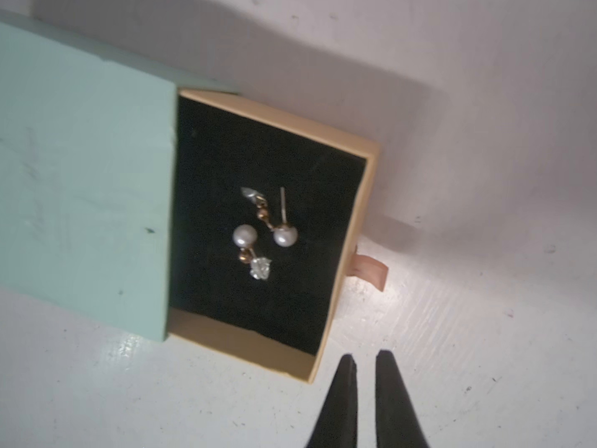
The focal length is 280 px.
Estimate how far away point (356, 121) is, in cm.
10.6
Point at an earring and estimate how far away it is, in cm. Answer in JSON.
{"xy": [245, 235], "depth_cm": 11.5}
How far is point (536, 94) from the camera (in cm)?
9.7
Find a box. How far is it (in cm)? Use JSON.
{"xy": [89, 202], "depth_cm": 9.9}
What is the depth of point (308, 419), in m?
0.160
